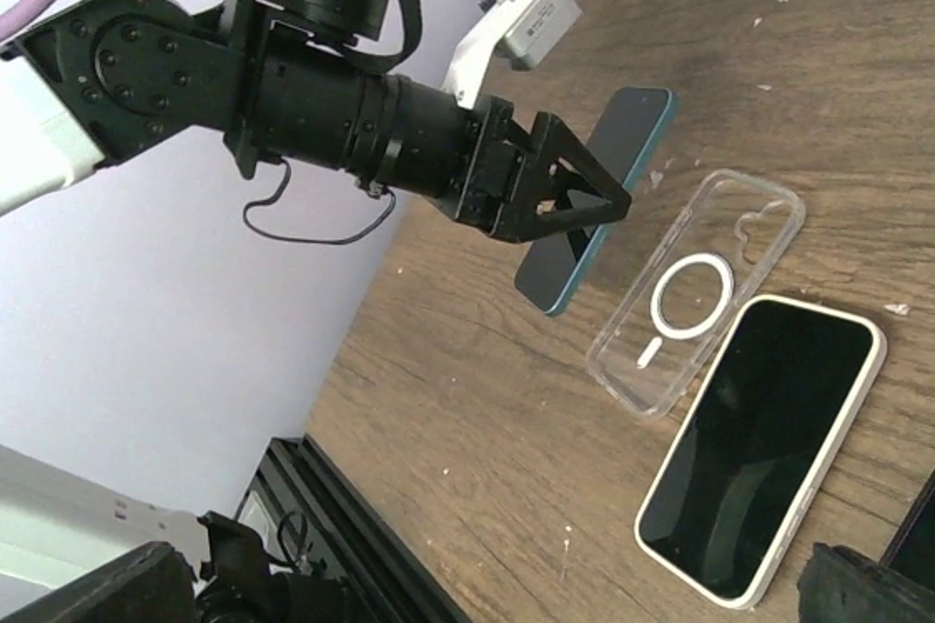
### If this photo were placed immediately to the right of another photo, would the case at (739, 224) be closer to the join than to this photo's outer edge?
no

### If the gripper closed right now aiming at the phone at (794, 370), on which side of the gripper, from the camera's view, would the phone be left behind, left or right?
right

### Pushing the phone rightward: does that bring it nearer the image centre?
no

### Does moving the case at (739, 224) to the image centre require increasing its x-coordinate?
no

